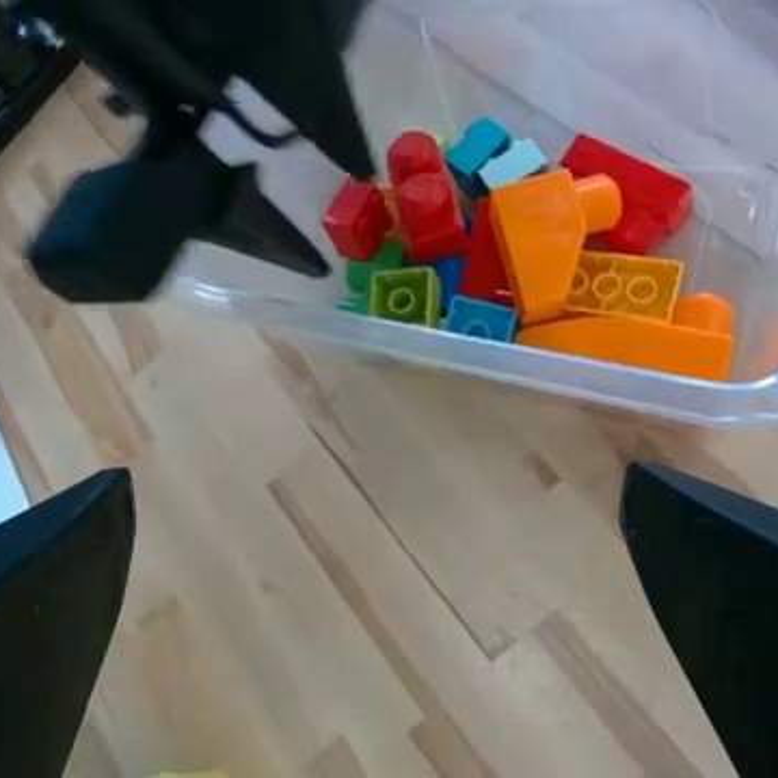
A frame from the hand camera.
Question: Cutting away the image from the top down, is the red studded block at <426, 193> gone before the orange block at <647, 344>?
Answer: yes

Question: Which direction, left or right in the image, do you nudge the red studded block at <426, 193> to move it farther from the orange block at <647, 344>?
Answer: left

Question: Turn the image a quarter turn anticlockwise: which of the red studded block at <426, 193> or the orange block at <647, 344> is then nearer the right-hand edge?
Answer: the orange block

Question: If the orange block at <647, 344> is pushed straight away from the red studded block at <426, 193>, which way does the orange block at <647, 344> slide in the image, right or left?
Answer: right

